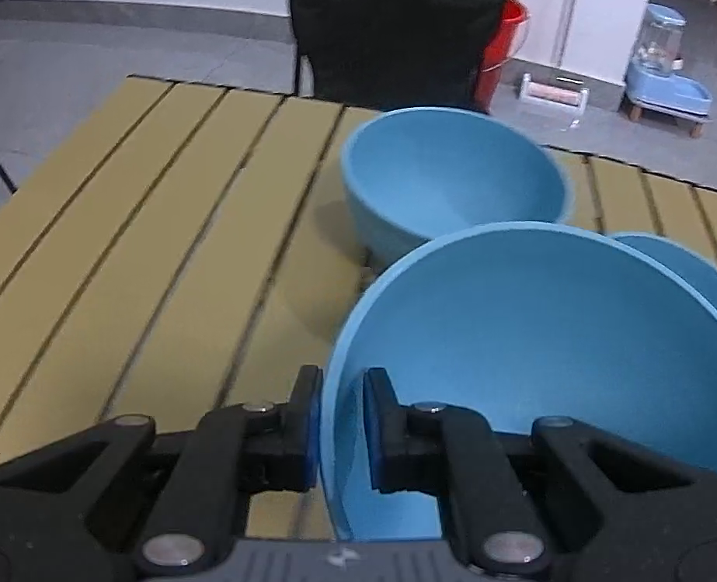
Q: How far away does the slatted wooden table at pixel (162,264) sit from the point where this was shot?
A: 38.2 centimeters
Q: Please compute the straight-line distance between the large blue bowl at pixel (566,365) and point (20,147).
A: 151.2 centimeters
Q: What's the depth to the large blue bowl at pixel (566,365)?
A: 20.1 centimeters
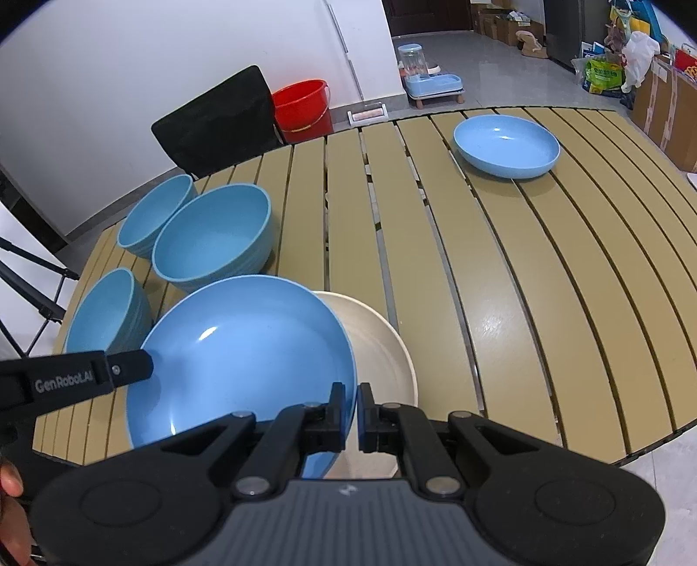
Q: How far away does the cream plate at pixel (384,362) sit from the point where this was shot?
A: 25.3 centimeters
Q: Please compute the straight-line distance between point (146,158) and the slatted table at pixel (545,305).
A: 225.4 centimeters
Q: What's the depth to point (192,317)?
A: 17.8 centimeters
